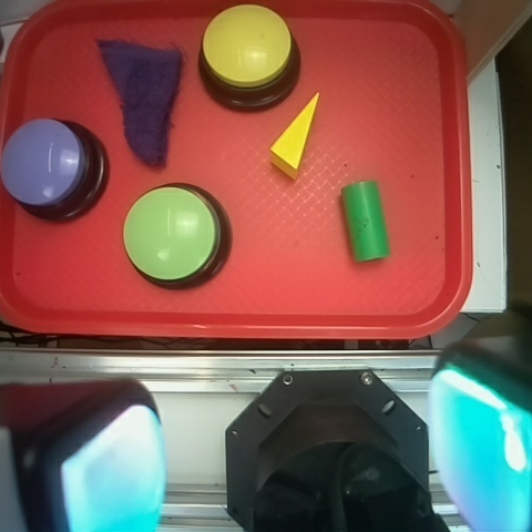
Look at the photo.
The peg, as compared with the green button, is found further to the right in the image.
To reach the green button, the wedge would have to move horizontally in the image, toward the left.
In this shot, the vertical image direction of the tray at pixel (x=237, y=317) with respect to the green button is down.
